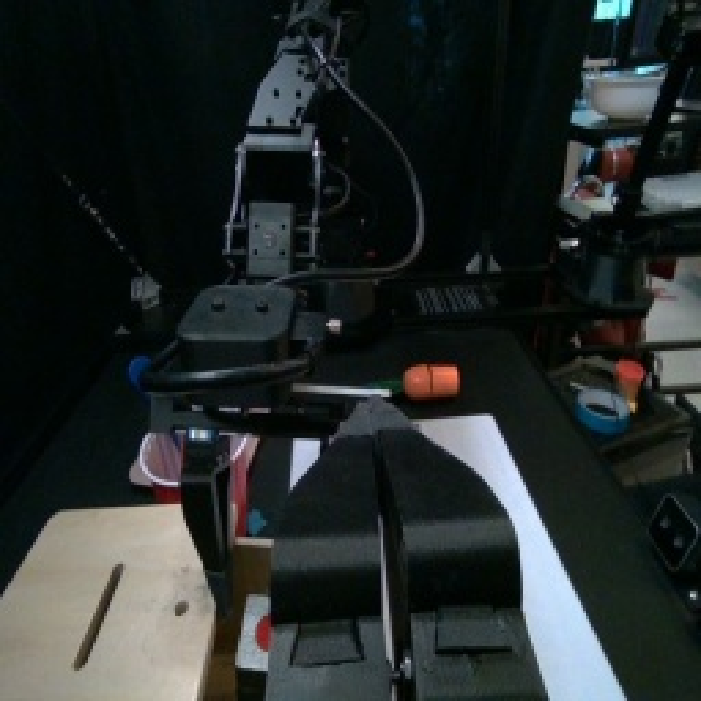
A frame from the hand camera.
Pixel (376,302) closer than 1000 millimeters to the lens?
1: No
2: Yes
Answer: 2
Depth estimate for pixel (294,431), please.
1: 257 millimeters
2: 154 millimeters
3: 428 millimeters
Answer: 1
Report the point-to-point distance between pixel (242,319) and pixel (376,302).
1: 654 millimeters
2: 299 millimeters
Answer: 1
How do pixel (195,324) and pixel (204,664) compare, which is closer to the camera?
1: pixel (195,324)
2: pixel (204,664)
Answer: 1
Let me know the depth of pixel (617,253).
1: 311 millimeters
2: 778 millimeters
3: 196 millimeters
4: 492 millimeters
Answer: 2
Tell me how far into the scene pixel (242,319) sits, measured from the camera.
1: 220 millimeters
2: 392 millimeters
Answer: 1
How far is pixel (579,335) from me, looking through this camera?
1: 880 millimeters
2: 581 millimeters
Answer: 1
